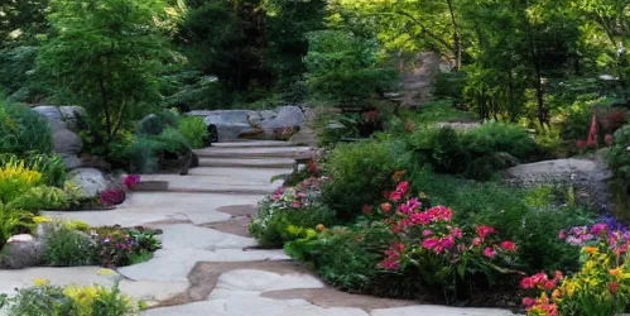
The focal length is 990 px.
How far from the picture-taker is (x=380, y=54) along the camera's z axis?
14271 mm

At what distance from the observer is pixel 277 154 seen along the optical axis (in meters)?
14.1

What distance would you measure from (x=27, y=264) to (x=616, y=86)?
8904 mm

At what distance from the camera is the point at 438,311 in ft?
19.5

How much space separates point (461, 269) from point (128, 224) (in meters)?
3.79

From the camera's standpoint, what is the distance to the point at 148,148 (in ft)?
41.2

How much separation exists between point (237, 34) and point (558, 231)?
13.3 m

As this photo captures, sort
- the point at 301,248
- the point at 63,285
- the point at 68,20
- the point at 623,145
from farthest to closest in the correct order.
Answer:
the point at 68,20
the point at 623,145
the point at 301,248
the point at 63,285

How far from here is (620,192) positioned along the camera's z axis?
30.8ft

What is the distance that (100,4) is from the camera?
39.1ft

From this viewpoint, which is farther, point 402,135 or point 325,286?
point 402,135

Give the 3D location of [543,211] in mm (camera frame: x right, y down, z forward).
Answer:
(1625, 384, 7090)

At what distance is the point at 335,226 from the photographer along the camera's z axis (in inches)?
317

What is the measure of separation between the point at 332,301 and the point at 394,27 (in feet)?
32.5

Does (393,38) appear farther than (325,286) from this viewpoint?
Yes

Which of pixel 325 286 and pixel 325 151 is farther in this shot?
pixel 325 151

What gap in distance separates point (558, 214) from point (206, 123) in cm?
962

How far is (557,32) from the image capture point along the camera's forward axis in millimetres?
12459

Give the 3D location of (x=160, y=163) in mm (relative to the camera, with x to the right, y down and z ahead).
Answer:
(-2019, 76, 12968)

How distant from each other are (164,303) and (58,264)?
153 cm

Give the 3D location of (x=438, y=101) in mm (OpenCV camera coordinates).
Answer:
(1624, -734, 13134)

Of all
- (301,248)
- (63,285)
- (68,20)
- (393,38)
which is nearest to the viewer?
(63,285)

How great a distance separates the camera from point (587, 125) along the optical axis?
11555mm
